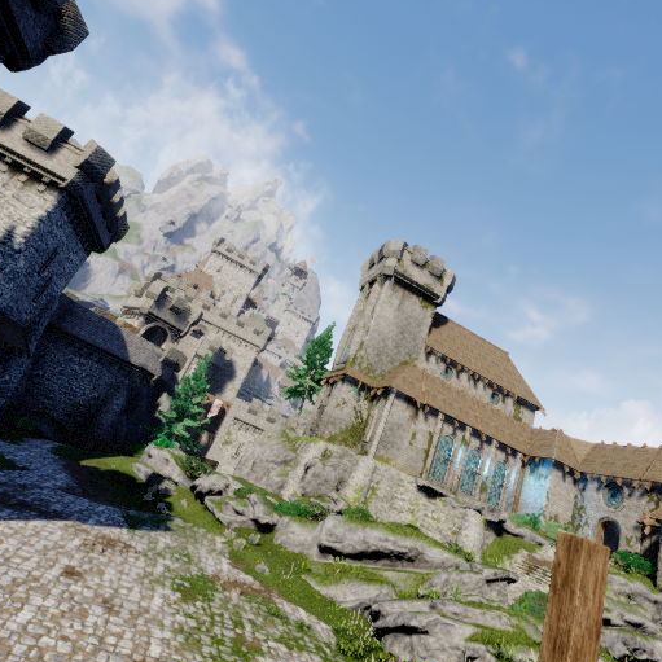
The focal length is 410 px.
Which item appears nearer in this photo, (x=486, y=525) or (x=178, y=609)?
(x=178, y=609)

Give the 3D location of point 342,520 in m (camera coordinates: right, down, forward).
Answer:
(0.72, 9.79, 22.34)

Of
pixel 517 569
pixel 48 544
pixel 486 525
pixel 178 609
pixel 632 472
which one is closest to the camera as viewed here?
pixel 178 609

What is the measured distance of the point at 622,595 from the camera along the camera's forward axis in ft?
73.4

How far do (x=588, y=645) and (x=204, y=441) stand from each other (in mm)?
66424

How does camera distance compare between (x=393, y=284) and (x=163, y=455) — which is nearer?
(x=163, y=455)

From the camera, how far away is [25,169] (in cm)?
2373

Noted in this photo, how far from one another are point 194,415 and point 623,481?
37.4 metres

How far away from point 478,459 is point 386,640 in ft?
74.9

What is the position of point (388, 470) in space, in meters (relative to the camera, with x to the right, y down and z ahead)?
(4.55, 10.71, 32.58)

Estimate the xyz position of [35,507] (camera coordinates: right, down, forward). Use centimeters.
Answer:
(-1093, 650, 1674)

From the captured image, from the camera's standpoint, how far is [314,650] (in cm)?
1338

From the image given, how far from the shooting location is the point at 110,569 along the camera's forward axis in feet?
44.1

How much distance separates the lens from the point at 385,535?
21.1 metres

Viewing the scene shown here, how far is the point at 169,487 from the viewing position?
2860 cm

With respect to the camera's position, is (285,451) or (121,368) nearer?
(285,451)

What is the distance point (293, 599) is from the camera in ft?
57.3

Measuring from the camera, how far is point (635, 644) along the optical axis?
19006 millimetres

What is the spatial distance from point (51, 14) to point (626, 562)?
41410 mm

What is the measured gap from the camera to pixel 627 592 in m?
21.7

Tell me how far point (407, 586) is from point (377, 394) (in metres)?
18.0

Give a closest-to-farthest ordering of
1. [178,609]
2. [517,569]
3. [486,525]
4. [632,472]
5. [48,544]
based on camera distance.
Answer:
[178,609] → [48,544] → [517,569] → [486,525] → [632,472]

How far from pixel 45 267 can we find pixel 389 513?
94.3 ft
